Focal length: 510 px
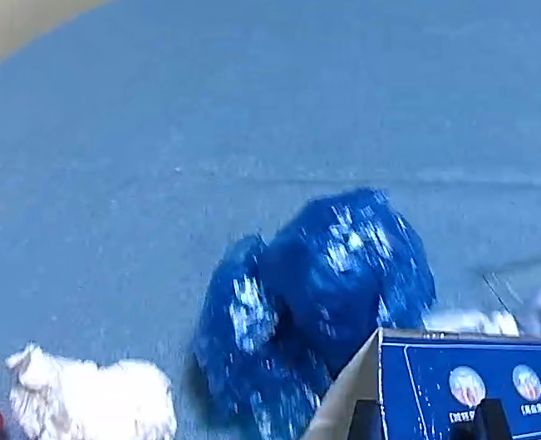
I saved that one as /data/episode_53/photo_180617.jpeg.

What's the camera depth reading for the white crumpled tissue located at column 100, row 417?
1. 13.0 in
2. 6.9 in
2

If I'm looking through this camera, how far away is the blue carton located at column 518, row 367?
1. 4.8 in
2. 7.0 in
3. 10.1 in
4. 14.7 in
1

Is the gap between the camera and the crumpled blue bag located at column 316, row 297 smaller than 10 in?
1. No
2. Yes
2

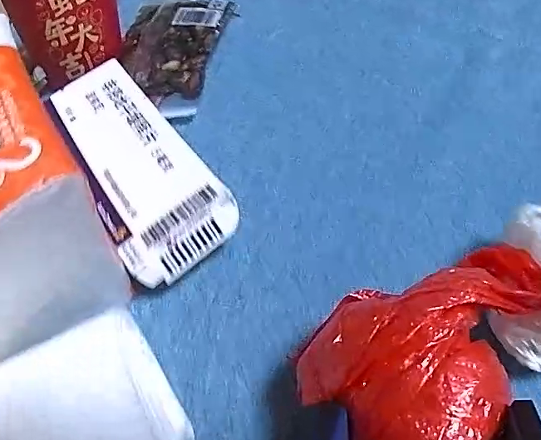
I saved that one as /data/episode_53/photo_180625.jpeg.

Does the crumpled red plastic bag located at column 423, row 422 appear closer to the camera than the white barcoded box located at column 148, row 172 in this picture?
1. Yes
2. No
1

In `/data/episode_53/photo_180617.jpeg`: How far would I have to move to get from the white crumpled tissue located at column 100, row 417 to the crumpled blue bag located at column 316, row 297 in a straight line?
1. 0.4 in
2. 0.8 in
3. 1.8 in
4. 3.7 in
4

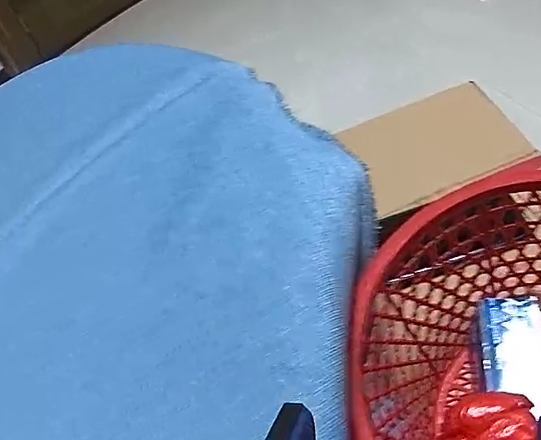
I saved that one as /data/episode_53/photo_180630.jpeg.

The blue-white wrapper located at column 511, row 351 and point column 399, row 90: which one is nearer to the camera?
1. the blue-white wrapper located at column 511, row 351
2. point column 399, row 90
1

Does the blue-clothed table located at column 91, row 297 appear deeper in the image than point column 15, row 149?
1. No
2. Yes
1

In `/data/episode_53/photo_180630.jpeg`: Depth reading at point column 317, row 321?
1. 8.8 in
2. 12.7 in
1

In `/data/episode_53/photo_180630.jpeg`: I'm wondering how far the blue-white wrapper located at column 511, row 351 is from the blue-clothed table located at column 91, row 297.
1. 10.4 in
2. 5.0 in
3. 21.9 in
1

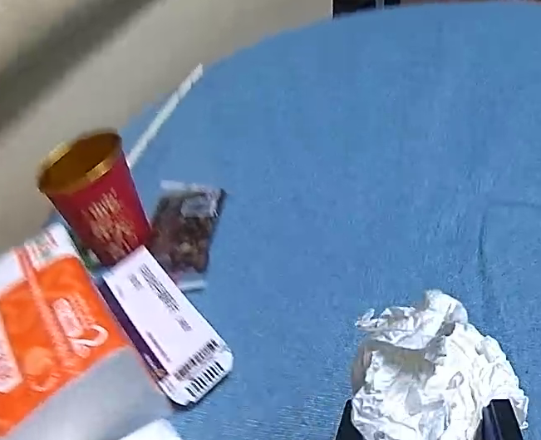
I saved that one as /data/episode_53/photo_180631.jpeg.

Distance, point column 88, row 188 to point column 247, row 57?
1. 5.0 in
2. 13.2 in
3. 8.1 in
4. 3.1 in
2

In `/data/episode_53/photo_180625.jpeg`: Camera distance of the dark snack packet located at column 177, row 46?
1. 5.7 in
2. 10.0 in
2

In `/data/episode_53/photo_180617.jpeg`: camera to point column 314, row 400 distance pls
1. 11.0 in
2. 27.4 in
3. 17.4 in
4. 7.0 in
4

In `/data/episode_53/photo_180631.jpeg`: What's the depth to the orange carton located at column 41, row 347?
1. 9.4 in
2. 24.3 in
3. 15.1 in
1

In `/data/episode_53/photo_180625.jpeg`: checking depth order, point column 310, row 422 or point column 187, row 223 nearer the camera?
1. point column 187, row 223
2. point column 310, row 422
2

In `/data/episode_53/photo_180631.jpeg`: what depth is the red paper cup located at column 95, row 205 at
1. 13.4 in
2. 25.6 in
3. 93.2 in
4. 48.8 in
1

